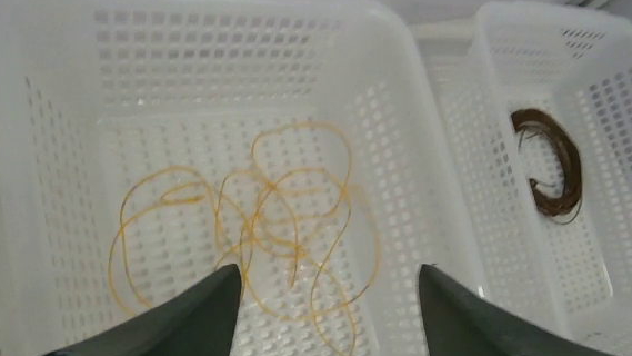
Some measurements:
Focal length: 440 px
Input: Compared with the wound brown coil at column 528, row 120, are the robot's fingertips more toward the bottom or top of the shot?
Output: The robot's fingertips are closer to the bottom edge than the wound brown coil at column 528, row 120.
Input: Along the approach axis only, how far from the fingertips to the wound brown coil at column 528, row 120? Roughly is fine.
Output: The wound brown coil at column 528, row 120: 33 centimetres.
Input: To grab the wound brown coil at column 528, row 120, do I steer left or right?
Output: Going by the photo, right.
